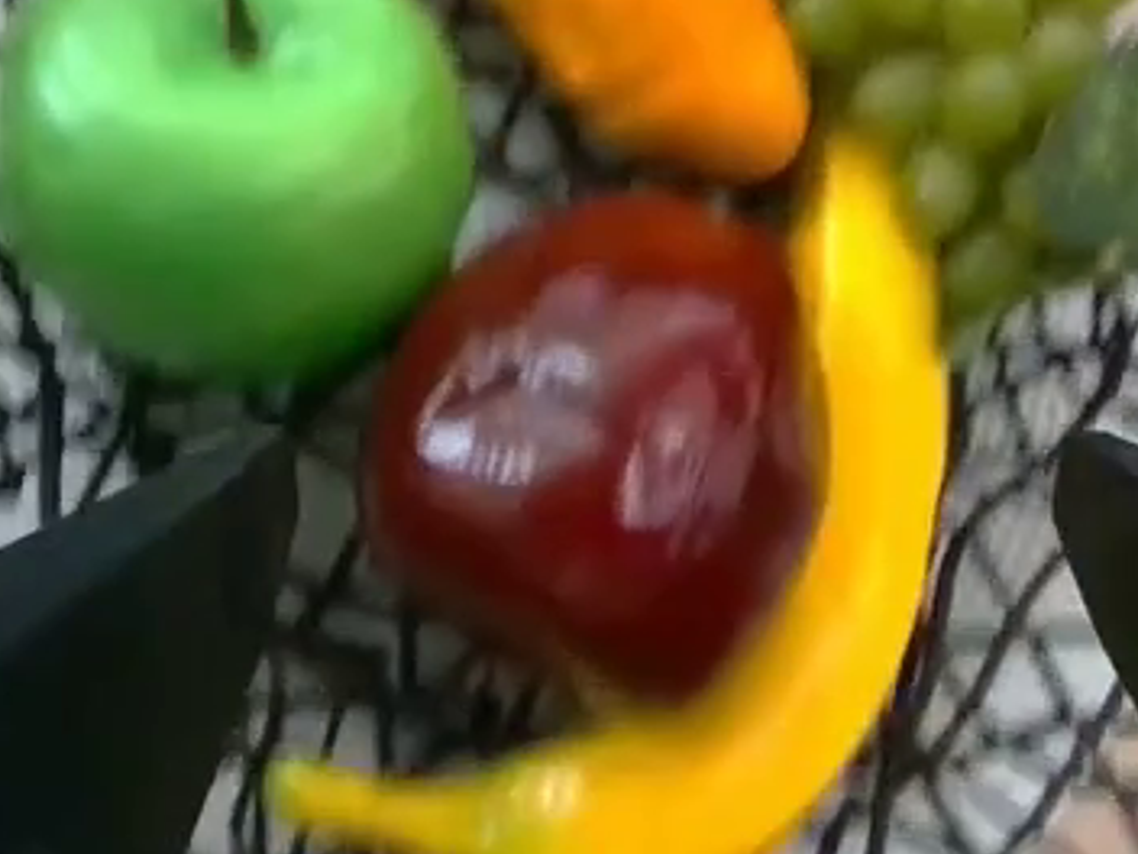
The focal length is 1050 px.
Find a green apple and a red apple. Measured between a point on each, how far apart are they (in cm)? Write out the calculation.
Green apple: at (224, 131), depth ≈ 14.7 cm
Red apple: at (590, 493), depth ≈ 15.4 cm
Gap across the image ≈ 7.3 cm
Depth gap = 15.4 - 14.7 = 0.7 cm
Straight-line distance = sqrt(gap across the image^2 + depth gap^2) = sqrt(7.3^2 + 0.7^2) = 7.3 cm
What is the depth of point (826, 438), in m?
0.181
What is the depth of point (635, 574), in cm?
15.4
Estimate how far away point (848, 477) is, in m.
0.192
